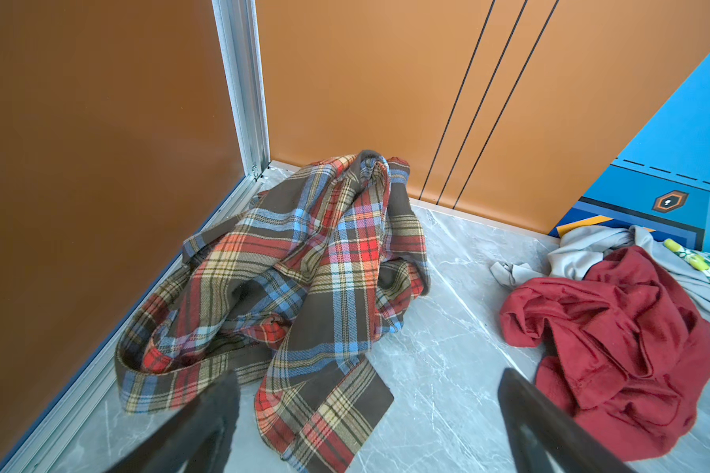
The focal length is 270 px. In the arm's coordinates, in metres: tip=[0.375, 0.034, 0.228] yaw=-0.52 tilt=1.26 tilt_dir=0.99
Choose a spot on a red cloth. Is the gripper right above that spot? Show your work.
Red cloth: pixel (628, 374)
Spot straight below the gripper: (327, 466)
Error right in the image ≈ 0.349 m
Error up in the image ≈ 0.077 m
Image right, in the arm's axes = (cos(yaw), sin(yaw)) = (cos(-0.52), sin(-0.52)) = (0.868, -0.497)
Image up, in the arm's axes = (-sin(yaw), cos(yaw)) = (0.497, 0.868)
Move = error right × image right + error up × image up = 0.349 × (0.868, -0.497) + 0.077 × (0.497, 0.868) = (0.341, -0.107) m
Target = tip + move = (0.375, 0.034) + (0.341, -0.107) = (0.716, -0.073) m
Distance to move = √(0.341² + (-0.107)²) = 0.357 m
Lined up (within 0.02 m)? 0.357 ≥ 0.02, so no
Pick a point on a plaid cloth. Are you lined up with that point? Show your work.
Plaid cloth: pixel (293, 283)
Spot straight below the gripper: (327, 466)
Error right in the image ≈ -0.052 m
Error up in the image ≈ 0.129 m
Image right, in the arm's axes = (cos(yaw), sin(yaw)) = (cos(-0.52), sin(-0.52)) = (0.868, -0.497)
Image up, in the arm's axes = (-sin(yaw), cos(yaw)) = (0.497, 0.868)
Move = error right × image right + error up × image up = -0.052 × (0.868, -0.497) + 0.129 × (0.497, 0.868) = (0.019, 0.138) m
Target = tip + move = (0.375, 0.034) + (0.019, 0.138) = (0.394, 0.172) m
Distance to move = √(0.019² + 0.138²) = 0.139 m
Lined up (within 0.02 m)? 0.139 ≥ 0.02, so no
